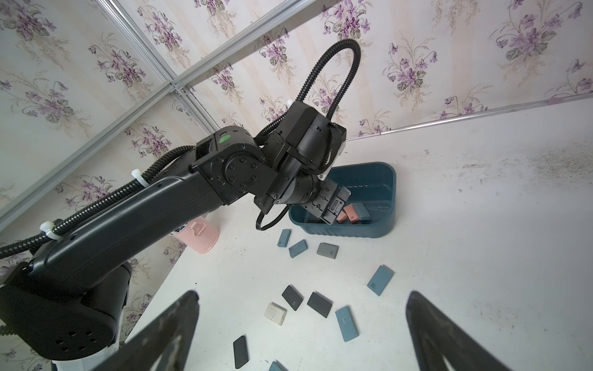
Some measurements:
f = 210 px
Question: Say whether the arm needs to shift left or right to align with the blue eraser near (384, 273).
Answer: right

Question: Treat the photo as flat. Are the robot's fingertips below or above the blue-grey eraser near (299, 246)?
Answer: below

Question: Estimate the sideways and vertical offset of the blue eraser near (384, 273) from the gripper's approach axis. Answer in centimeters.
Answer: 15.4 centimeters right and 21.7 centimeters down

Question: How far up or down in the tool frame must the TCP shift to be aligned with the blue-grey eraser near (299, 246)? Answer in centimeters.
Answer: 26.3 centimeters down

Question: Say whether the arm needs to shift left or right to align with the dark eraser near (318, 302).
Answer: right

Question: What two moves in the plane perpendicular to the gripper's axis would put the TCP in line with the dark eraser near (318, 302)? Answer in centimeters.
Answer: 3.6 centimeters right and 28.3 centimeters down

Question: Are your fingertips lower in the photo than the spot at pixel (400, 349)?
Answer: no

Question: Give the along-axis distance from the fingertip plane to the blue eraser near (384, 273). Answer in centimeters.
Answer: approx. 21.0 centimeters

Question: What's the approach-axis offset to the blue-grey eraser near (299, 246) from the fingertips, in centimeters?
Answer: approx. 32.7 centimeters

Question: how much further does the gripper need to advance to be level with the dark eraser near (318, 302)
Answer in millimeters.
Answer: approx. 204 millimeters

